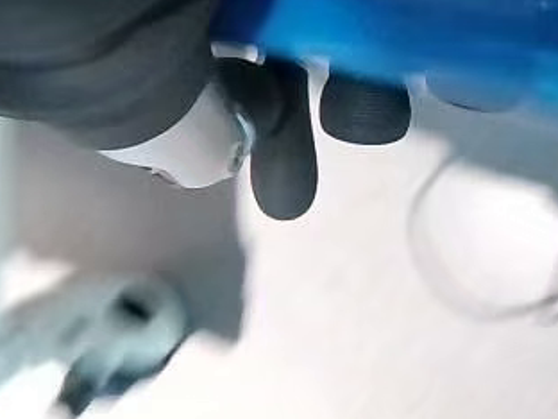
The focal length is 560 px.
Question: Please tell me the depth of point (360, 215) as seen from the camera. (Unit: cm) Answer in a sentence.
Answer: Its depth is about 48.7 centimeters.

Question: Depth to point (72, 56), please. (Unit: cm) Tell me briefly.
Answer: Around 6.3 centimeters.

Question: Farther one, point (297, 307) or point (390, 111)? Answer in a sentence.
Answer: The more distant is point (297, 307).

Question: From point (72, 56), how far is point (380, 385), in cm? Tell me briefly.
Answer: About 49.7 centimeters, straight-line.

Question: How much distance separates the camera from point (380, 385), in cm? Tell me briefly.
Answer: Looks like 51.5 centimeters.

Question: What's the range from the camera to point (122, 11), in cm? Tell me briefly.
Answer: 6.1 centimeters or so.

